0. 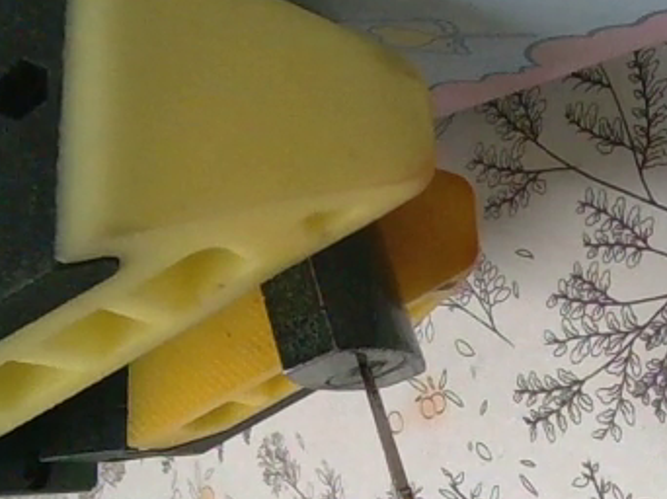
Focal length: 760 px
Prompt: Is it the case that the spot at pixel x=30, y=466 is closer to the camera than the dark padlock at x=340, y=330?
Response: nope

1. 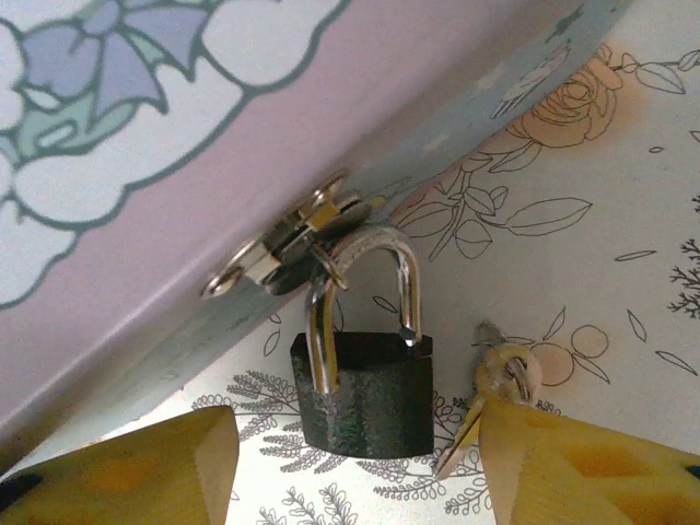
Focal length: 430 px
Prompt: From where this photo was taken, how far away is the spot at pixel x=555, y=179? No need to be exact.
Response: 11 centimeters

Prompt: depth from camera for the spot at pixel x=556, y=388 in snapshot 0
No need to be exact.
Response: 15 centimeters

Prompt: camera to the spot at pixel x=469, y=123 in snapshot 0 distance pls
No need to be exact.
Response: 18 centimeters

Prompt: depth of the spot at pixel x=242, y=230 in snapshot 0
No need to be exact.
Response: 8 centimeters

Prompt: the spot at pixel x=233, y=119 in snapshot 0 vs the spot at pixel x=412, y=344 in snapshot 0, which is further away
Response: the spot at pixel x=412, y=344 in snapshot 0

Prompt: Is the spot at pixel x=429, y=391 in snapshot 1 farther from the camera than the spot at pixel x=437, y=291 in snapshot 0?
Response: nope

